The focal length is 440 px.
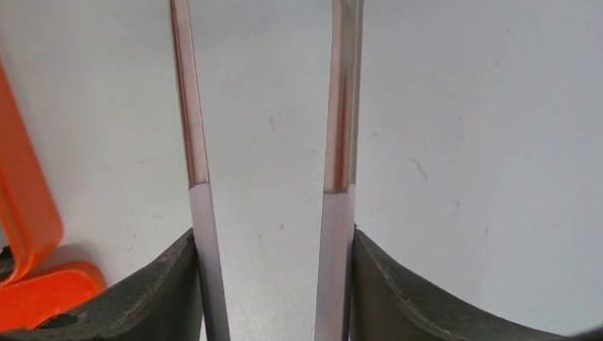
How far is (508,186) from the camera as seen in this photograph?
0.318 metres

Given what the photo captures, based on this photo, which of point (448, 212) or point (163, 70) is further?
point (448, 212)

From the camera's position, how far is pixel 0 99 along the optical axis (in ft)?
0.718

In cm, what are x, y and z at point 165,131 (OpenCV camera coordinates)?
(-8.2, -2.4, 25.9)

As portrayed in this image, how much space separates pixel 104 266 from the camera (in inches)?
10.15

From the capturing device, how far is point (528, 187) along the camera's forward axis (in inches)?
12.64

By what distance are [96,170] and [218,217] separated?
78 millimetres

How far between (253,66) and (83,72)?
0.099 m

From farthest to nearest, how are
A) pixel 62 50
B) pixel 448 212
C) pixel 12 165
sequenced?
pixel 448 212 > pixel 62 50 > pixel 12 165

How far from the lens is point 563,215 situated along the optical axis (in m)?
0.331

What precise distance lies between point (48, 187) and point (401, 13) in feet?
0.795

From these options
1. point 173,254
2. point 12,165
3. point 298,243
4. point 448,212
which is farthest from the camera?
point 448,212

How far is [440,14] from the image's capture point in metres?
0.292

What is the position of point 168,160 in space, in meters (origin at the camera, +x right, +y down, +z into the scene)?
(-0.081, -0.006, 0.261)

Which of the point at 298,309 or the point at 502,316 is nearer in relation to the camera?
the point at 298,309

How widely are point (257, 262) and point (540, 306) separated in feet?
0.734

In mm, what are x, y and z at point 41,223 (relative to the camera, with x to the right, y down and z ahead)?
(-139, 28, 223)

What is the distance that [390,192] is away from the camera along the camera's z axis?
0.297 m

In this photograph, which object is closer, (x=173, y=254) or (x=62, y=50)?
(x=173, y=254)

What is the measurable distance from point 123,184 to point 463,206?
229 millimetres

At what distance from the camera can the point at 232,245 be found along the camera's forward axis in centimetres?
27.5

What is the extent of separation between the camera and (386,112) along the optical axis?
0.290 metres
